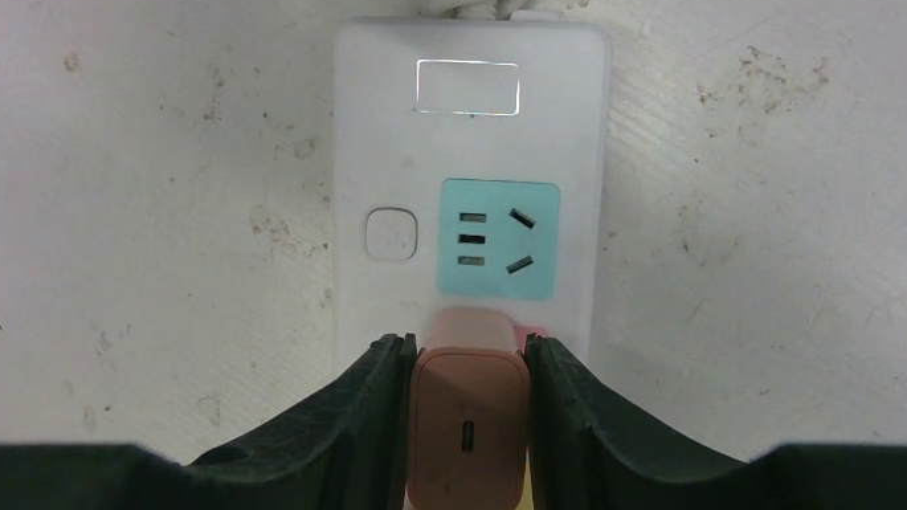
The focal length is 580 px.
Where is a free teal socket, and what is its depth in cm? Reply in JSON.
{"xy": [498, 216], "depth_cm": 16.7}
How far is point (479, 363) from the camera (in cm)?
12.9
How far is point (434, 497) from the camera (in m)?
0.134
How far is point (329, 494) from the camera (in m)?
0.068
